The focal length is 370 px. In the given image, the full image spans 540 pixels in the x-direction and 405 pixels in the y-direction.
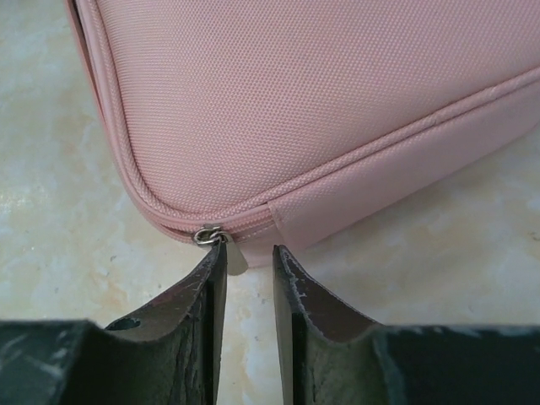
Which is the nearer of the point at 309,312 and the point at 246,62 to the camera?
the point at 309,312

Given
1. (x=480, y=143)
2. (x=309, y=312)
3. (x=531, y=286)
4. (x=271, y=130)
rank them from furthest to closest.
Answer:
(x=531, y=286)
(x=480, y=143)
(x=271, y=130)
(x=309, y=312)

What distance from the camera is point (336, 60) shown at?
0.454ft

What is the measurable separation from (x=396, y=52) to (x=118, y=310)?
217 mm

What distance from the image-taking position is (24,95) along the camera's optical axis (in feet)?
0.97

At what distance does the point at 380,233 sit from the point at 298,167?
4.24 inches

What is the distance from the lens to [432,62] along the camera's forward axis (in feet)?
0.45

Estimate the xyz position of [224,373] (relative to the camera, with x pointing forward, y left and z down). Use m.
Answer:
(0.215, 0.028, 0.102)

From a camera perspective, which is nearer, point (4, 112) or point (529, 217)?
point (529, 217)

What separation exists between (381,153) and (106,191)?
7.94 inches

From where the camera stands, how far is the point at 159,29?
164mm

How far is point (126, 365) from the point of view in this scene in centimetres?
4.4

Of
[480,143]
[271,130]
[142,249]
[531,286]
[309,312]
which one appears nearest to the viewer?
[309,312]

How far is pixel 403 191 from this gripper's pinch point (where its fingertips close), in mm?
87

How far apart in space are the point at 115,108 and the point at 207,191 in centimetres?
6.3

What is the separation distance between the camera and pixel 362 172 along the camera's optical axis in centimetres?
14.0

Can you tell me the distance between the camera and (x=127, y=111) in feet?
0.54

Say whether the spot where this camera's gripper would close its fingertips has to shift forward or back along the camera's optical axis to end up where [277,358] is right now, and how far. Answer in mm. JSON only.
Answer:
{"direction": "forward", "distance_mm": 65}

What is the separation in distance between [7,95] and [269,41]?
0.891 ft

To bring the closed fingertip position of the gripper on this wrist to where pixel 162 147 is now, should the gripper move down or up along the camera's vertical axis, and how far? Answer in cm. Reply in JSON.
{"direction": "up", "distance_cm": 4.5}

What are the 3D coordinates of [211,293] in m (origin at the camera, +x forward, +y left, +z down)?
(0.103, 0.017, 0.026)

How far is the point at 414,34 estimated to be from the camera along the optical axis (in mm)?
137

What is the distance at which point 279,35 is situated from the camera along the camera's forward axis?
146 millimetres

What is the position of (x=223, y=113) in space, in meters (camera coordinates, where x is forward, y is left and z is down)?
(0.146, 0.019, -0.036)

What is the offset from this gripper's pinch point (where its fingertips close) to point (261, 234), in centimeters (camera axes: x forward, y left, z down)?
(0.2, -0.5, -0.8)

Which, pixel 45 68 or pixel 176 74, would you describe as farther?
pixel 45 68

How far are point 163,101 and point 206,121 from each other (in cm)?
2.4
